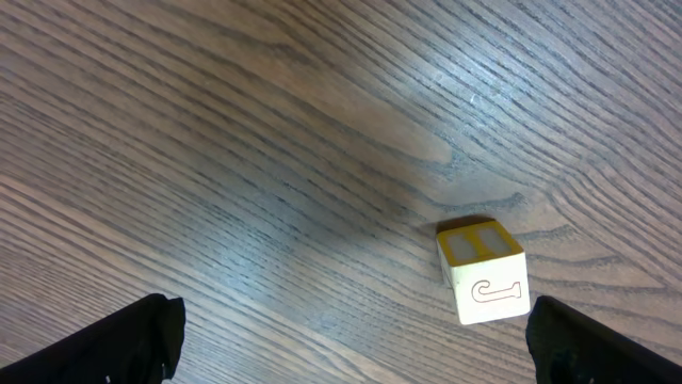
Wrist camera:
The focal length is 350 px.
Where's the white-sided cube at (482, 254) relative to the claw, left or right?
right
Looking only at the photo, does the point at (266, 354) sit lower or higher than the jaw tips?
lower
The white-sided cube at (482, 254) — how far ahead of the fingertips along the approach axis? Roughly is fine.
about 5 cm
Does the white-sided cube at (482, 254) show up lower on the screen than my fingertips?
no
